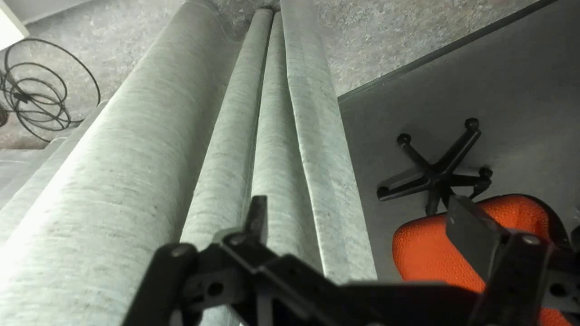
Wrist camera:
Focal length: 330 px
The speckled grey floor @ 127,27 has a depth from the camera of 1.35 meters.
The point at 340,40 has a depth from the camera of 1.35 meters.
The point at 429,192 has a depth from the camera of 1.70 meters.
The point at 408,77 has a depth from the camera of 1.44 meters.
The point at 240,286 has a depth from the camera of 0.12 meters.
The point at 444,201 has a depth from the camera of 1.57 meters.
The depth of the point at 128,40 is 1.38 meters.
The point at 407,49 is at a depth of 1.38 meters.
